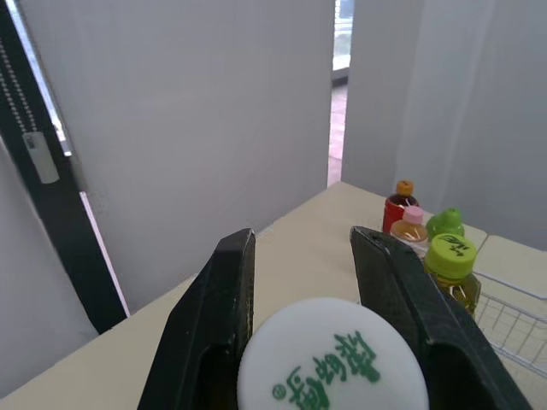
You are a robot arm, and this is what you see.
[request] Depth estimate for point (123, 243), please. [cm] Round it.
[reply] It's roughly 68cm from the lens.
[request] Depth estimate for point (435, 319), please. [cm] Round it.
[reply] It's roughly 6cm from the lens.
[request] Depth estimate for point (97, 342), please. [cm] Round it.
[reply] It's roughly 53cm from the lens.
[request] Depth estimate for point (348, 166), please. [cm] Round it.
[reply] It's roughly 111cm from the lens.
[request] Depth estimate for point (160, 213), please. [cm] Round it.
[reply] It's roughly 72cm from the lens.
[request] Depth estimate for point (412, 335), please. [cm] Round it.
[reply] It's roughly 6cm from the lens.
